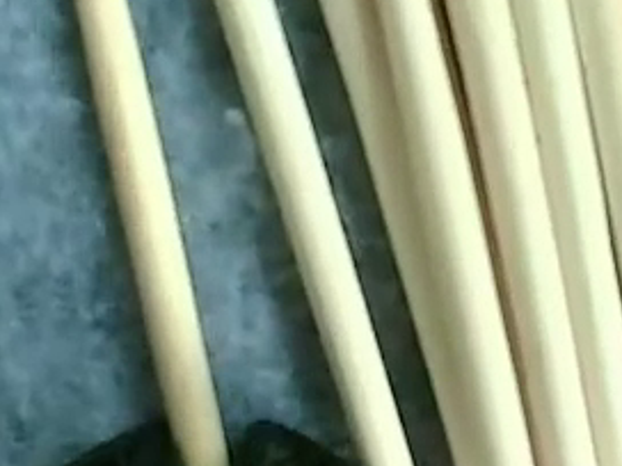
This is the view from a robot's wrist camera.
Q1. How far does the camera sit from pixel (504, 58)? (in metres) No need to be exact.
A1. 0.10

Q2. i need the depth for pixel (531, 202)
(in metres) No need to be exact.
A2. 0.10

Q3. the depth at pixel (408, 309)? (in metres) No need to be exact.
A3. 0.11

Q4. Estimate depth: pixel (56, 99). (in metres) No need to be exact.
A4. 0.10

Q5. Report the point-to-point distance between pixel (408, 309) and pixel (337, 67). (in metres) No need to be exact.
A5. 0.03

